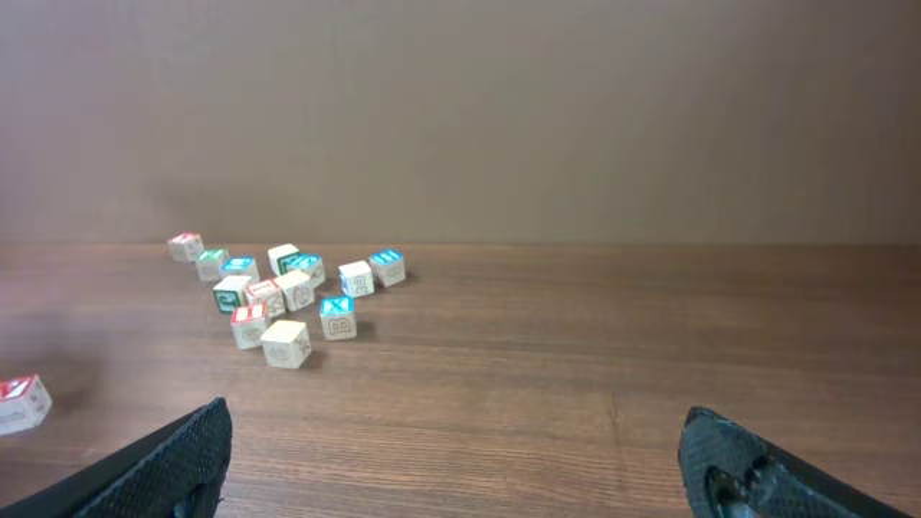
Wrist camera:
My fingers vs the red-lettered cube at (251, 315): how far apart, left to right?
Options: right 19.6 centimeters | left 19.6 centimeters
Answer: left 19.6 centimeters
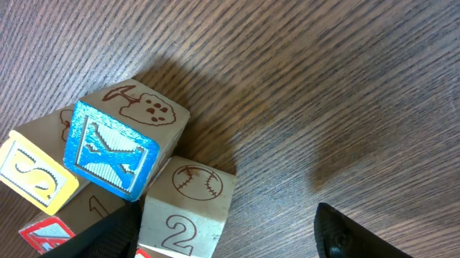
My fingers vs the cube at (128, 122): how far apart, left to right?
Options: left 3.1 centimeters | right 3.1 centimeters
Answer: left 3.1 centimeters
